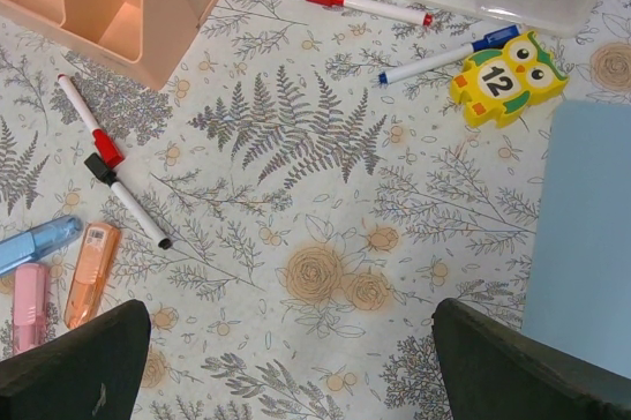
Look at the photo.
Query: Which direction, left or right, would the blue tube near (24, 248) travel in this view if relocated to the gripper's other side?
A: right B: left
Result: A: right
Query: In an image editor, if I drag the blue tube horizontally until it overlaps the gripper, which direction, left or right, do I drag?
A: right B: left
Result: A: right
